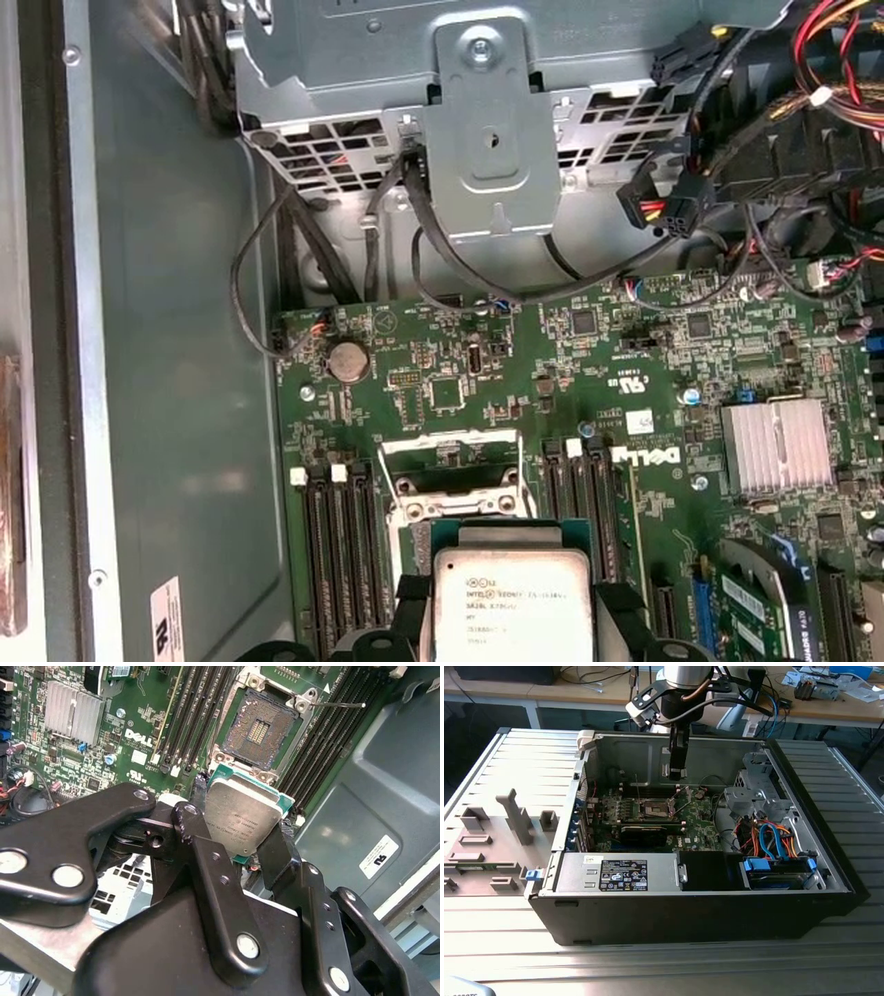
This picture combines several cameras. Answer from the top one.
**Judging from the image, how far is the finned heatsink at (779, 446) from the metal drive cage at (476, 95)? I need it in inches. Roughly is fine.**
9in

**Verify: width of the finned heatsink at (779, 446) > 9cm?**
no

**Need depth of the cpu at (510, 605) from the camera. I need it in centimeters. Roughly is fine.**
15cm

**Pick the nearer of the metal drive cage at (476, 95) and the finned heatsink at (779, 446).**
the metal drive cage

